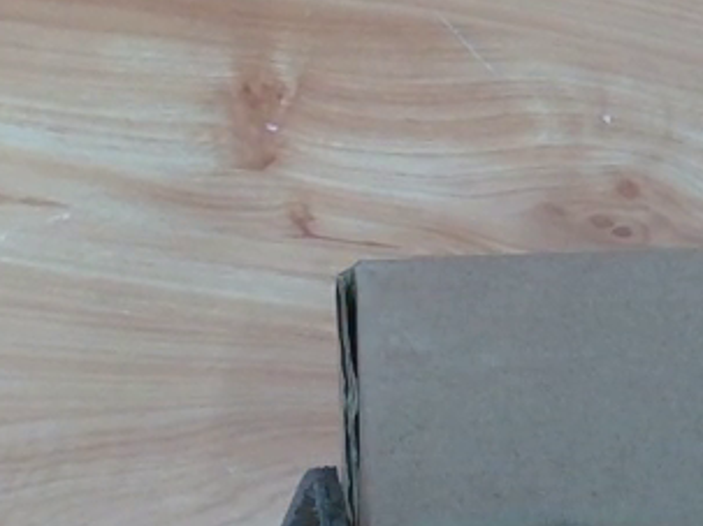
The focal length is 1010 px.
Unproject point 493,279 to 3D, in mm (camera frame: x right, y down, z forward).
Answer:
(19, 2, 133)

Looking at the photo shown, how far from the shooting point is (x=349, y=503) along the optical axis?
125 mm

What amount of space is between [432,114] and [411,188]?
0.021m

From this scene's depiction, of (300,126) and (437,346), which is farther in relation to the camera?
(300,126)

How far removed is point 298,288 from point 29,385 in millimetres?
66

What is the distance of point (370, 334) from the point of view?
129mm

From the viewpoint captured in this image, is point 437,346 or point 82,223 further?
point 82,223

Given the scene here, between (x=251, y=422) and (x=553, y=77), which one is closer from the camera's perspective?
(x=251, y=422)

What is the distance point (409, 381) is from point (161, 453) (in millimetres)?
115

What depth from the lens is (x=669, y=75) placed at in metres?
0.255

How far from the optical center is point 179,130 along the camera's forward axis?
0.832 feet

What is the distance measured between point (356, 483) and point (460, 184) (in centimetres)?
13.7

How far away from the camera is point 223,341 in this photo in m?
0.232

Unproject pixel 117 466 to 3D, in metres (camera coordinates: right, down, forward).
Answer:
(-0.052, 0.046, 0.222)

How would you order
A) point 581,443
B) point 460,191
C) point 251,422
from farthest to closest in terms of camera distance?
point 460,191 > point 251,422 > point 581,443

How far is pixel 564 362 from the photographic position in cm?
12.4

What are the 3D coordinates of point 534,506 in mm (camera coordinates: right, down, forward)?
(21, 28, 112)

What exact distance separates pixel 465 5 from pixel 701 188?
7.6cm

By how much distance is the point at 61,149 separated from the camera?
0.830 feet

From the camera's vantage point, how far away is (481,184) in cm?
24.5

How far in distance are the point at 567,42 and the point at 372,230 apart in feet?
0.233

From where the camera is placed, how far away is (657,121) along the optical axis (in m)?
0.250

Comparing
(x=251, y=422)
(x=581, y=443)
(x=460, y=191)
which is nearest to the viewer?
(x=581, y=443)
